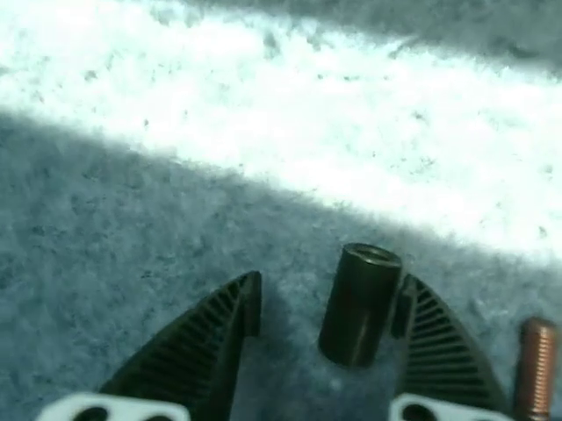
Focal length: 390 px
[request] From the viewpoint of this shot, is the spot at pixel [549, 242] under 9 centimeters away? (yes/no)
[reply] no
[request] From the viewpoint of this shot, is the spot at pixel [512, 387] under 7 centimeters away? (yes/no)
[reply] no
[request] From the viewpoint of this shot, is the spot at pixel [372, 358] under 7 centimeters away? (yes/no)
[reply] no
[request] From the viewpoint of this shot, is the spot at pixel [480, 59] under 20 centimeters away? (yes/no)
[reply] yes
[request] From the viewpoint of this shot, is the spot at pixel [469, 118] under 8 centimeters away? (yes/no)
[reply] no
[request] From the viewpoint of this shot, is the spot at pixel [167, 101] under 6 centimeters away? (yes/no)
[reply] no
